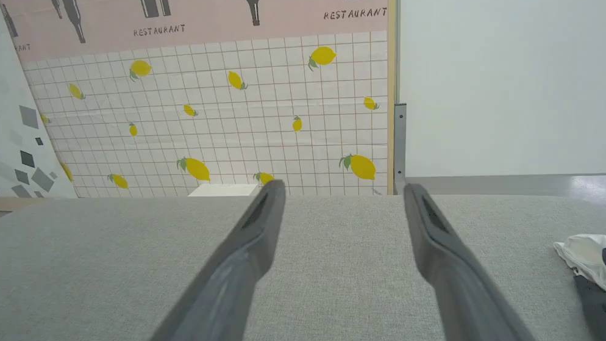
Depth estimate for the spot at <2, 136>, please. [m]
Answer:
1.269m.
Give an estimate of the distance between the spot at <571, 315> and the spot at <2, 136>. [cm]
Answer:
179.0cm.
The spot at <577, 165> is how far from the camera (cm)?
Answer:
98.5cm.
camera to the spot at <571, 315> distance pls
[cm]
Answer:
23.2cm.
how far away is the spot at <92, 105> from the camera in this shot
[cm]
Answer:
111.7cm.
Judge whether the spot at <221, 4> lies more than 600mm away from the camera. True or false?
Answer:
True.
